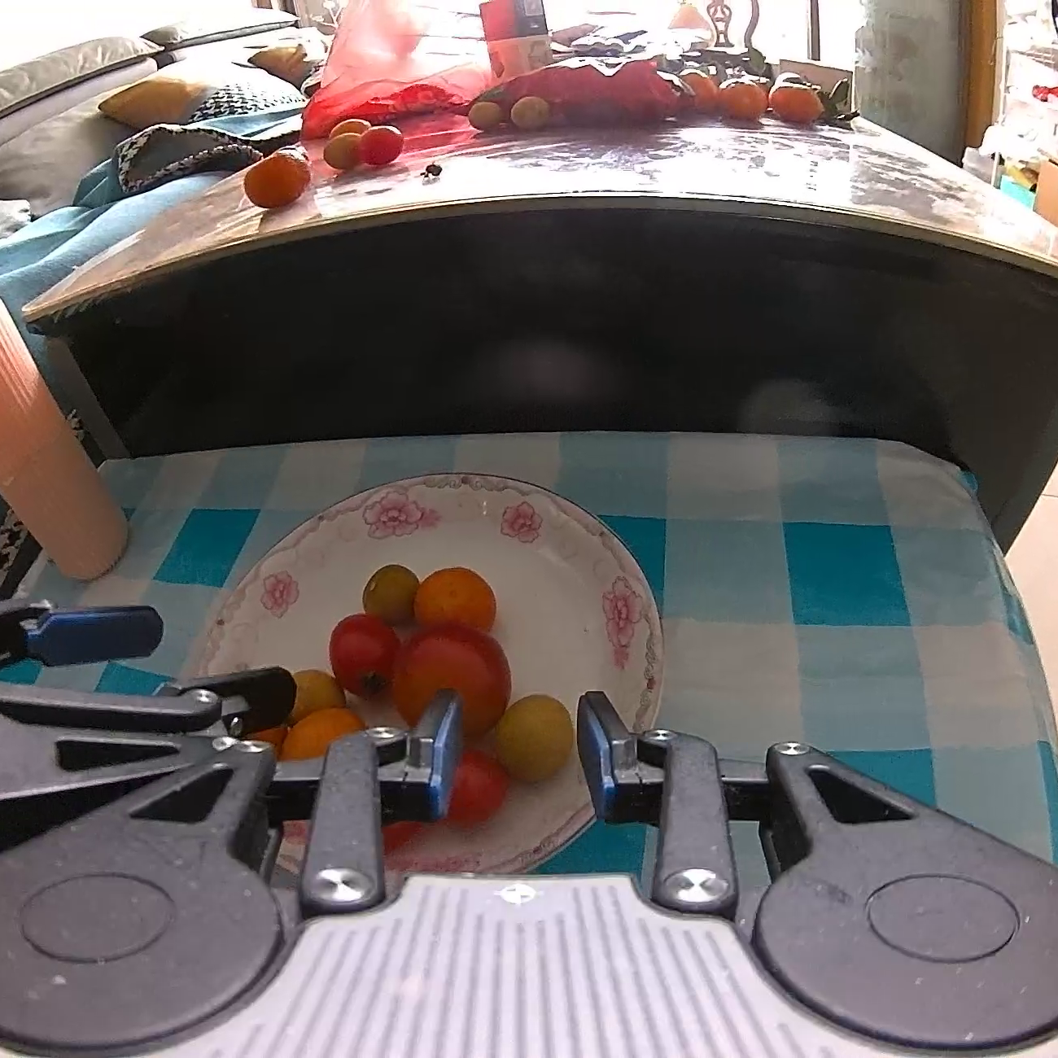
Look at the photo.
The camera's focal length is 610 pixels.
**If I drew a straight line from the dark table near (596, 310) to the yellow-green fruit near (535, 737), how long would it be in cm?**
approx 18.1 centimeters

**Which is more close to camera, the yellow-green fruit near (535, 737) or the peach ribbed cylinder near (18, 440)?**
The yellow-green fruit, by the look of it.

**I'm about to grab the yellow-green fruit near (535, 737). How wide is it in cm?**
About 2.9 centimeters across.

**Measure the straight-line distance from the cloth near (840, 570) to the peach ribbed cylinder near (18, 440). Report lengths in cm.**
About 40.9 centimeters.

